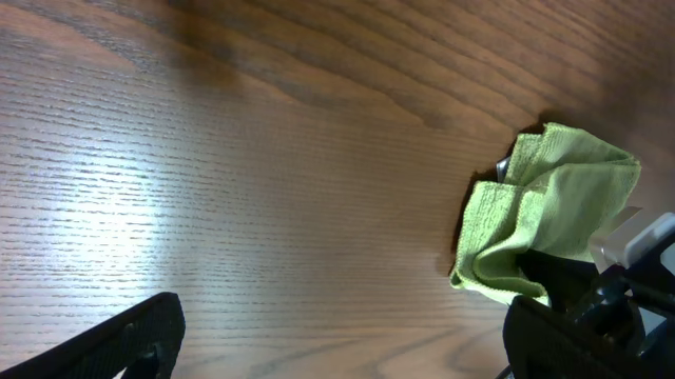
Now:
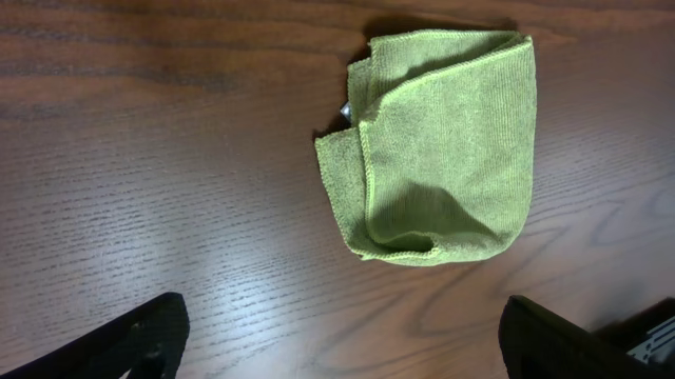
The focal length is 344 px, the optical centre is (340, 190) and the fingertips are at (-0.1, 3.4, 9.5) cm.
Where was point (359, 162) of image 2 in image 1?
[501, 213]
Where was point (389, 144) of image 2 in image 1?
[531, 213]
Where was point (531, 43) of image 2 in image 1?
[639, 167]
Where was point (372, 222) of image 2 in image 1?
[481, 261]
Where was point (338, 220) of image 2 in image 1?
[459, 249]
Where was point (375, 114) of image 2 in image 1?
[544, 188]
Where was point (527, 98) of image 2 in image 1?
[621, 207]
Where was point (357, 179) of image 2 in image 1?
[490, 224]
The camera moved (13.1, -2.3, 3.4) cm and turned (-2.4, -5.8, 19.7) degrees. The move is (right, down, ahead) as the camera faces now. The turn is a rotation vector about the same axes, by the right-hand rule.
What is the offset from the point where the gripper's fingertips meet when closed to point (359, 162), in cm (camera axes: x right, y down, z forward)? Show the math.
Same point in image 1: (501, 213)
Lens distortion: small
Without the rotation = (501, 213) rotated by (2.4, 5.8, -19.7) degrees = (541, 135)
Parallax in x = 541 − 359 = 182 px
Pixels from centre = 541 − 340 = 201 px
Depth = (focal length × move right − pixels from centre × move ahead) ÷ parallax = (344 × 13.1 − 201 × 3.4) ÷ 182 = (4506.4 − 683.4) ÷ 182 = 3823 ÷ 182 = 21.0 cm
Right of the camera = (x − centre x) × depth ÷ focal length = (359 − 340) × 21.0 ÷ 344 = 1.2 cm
Down from the camera = (y − centre y) × depth ÷ focal length = (162 − 190) × 21.0 ÷ 344 = -1.7 cm
From the fingertips = (right, down, depth) − fingertips = (1.2, -1.7, 21.0) − (-0.1, 3.4, 9.5) = (1.3, -5.1, 11.5) cm
Is that point where the fingertips would close? no
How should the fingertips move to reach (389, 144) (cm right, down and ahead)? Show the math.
Same point in image 1: (531, 213)
Lens distortion: small
Without the rotation = (531, 213) rotated by (2.4, 5.8, -19.7) degrees = (573, 124)
Parallax in x = 573 − 389 = 184 px
Pixels from centre = 573 − 340 = 233 px
Depth = (focal length × move right − pixels from centre × move ahead) ÷ parallax = (344 × 13.1 − 233 × 3.4) ÷ 184 = (4506.4 − 792.2) ÷ 184 = 3714.2 ÷ 184 = 20.2 cm
Right of the camera = (x − centre x) × depth ÷ focal length = (389 − 340) × 20.2 ÷ 344 = 2.9 cm
Down from the camera = (y − centre y) × depth ÷ focal length = (144 − 190) × 20.2 ÷ 344 = -2.7 cm
From the fingertips = (right, down, depth) − fingertips = (2.9, -2.7, 20.2) − (-0.1, 3.4, 9.5) = (3.0, -6.1, 10.7) cm
Is that point where the fingertips would close? no
